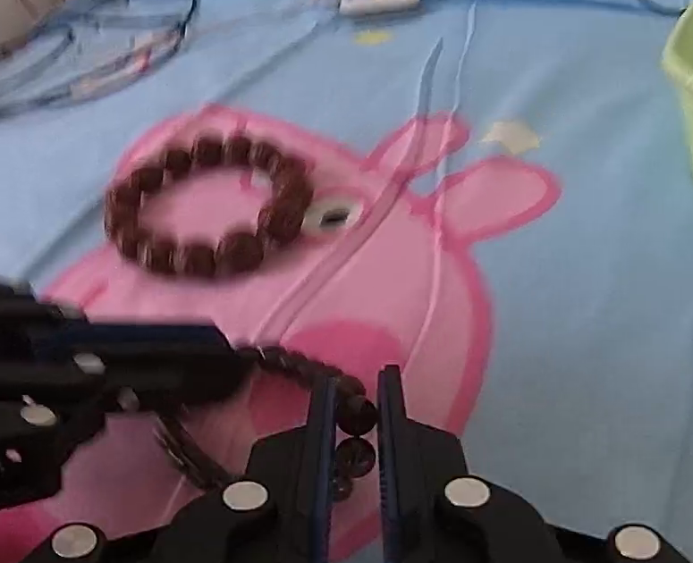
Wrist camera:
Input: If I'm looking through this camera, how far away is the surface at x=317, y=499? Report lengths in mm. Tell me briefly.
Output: Looking through the camera, the surface at x=317, y=499 is about 82 mm away.
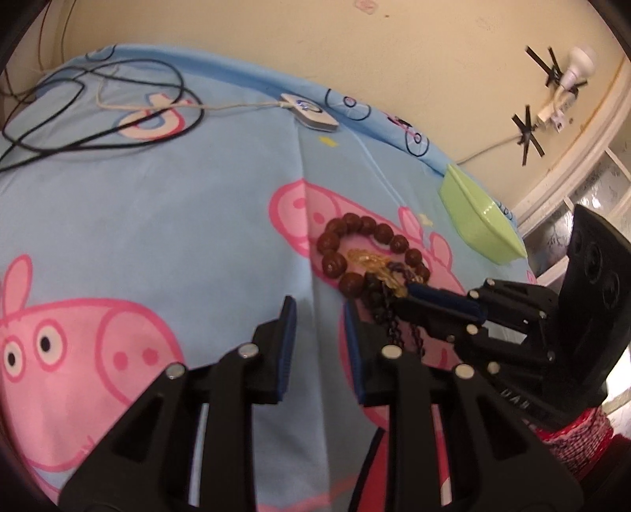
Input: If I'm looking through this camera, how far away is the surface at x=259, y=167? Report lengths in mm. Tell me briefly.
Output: Looking through the camera, the surface at x=259, y=167 is about 193 mm away.
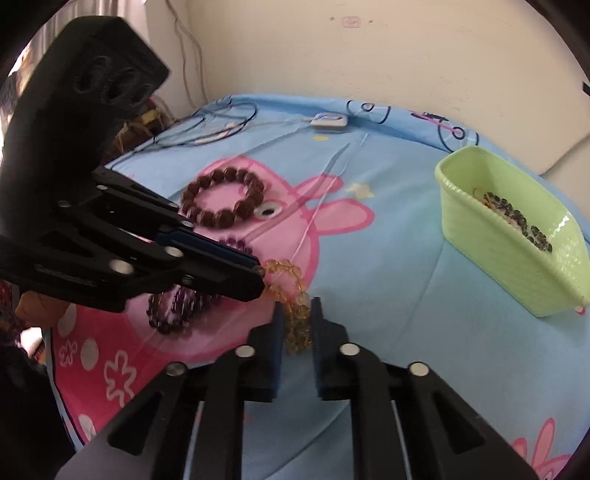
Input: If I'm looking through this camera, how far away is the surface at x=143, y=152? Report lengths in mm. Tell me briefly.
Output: Looking through the camera, the surface at x=143, y=152 is about 392 mm away.
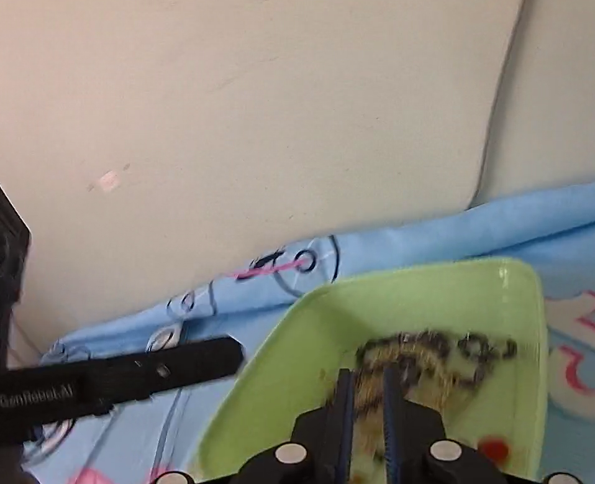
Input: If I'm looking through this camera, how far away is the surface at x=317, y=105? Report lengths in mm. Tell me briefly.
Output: Looking through the camera, the surface at x=317, y=105 is about 327 mm away.
